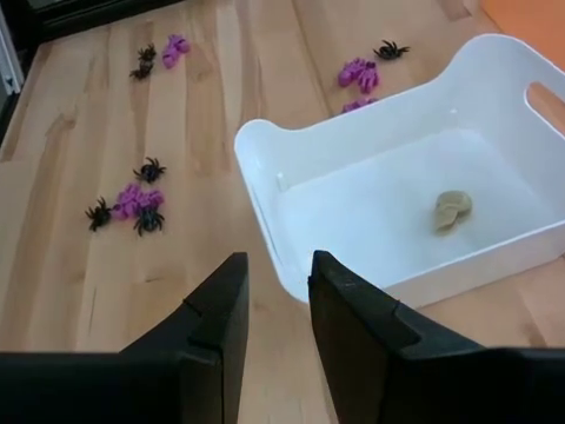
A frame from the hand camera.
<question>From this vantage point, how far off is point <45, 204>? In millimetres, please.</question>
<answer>Maybe 356 millimetres.</answer>
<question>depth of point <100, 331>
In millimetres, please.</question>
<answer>Close to 276 millimetres.</answer>
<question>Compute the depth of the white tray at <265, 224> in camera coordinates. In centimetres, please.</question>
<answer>That's 22.4 centimetres.</answer>
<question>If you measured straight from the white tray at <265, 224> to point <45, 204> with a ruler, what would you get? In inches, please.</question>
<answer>It comes to 10.2 inches.</answer>
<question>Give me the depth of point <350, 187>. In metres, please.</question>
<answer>It's roughly 0.307 metres from the lens.</answer>
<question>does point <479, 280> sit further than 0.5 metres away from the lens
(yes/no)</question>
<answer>No</answer>
